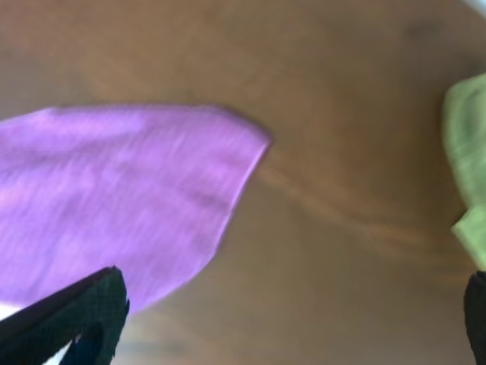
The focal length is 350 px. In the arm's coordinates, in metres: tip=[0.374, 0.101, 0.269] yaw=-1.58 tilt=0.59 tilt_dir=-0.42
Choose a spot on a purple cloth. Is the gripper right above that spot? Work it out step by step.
Purple cloth: at (95, 187)
Where the gripper would land: (223, 230)
Offset right in the picture ≈ -0.122 m
Offset up in the picture ≈ 0.041 m
Picture right, in the arm's axes = (cos(yaw), sin(yaw)) = (cos(-1.58), sin(-1.58)) = (-0.009, -1.000)
Picture up, in the arm's axes = (-sin(yaw), cos(yaw)) = (1.000, -0.009)
Move = offset right × picture right + offset up × picture up = -0.122 × (-0.009, -1.000) + 0.041 × (1.000, -0.009) = (0.042, 0.122) m
Target = tip + move = (0.374, 0.101) + (0.042, 0.122) = (0.416, 0.223) m
Distance to move = √(0.042² + 0.122²) = 0.129 m
Lined up (within 0.02 m)? 0.129 ≥ 0.02, so no
